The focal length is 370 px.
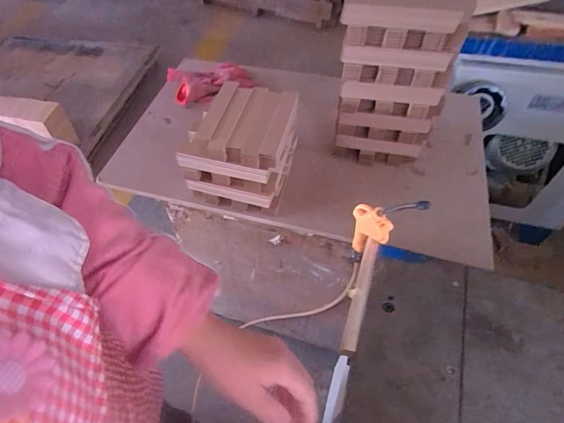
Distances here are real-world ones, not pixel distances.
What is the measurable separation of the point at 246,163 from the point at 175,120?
342 millimetres

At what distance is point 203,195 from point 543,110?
907mm

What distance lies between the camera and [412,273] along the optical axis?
503mm

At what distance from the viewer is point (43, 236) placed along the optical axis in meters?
0.205

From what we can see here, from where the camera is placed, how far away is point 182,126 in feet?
2.679

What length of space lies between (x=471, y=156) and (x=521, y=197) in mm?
631

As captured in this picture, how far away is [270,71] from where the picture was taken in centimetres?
92.8

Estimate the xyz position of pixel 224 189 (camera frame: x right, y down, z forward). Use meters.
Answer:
(-0.102, -0.039, 0.633)

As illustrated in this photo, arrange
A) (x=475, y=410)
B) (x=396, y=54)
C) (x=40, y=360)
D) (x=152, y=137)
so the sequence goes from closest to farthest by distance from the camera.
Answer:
1. (x=40, y=360)
2. (x=475, y=410)
3. (x=396, y=54)
4. (x=152, y=137)

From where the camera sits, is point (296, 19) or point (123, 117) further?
point (296, 19)

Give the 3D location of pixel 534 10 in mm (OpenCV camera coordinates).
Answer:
(573, -460, 887)

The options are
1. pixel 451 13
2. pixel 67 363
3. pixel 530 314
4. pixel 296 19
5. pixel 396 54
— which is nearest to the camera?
pixel 67 363

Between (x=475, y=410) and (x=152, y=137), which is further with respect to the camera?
(x=152, y=137)

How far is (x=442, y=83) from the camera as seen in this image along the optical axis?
0.605 meters

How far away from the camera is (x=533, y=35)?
2.883 feet

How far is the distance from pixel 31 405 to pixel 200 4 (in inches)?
113.71

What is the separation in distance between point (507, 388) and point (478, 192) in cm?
38.0

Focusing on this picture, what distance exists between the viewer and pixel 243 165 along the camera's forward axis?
0.575 m

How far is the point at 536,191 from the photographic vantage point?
1.210 metres

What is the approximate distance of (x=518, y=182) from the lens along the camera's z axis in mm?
1201

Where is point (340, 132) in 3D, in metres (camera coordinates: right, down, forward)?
(0.109, -0.151, 0.707)

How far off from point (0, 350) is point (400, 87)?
624mm

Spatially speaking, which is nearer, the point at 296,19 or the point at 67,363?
the point at 67,363
